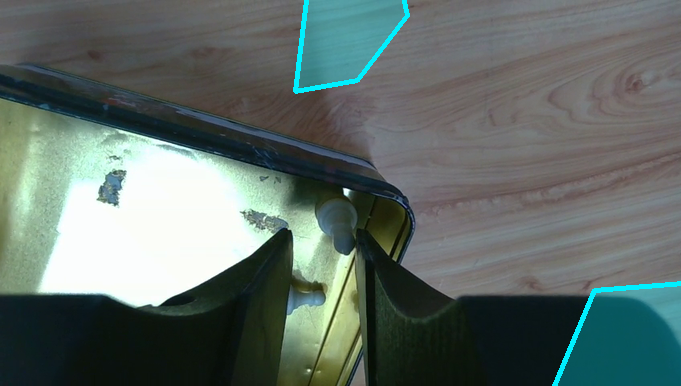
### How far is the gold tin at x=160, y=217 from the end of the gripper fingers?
8 cm away.

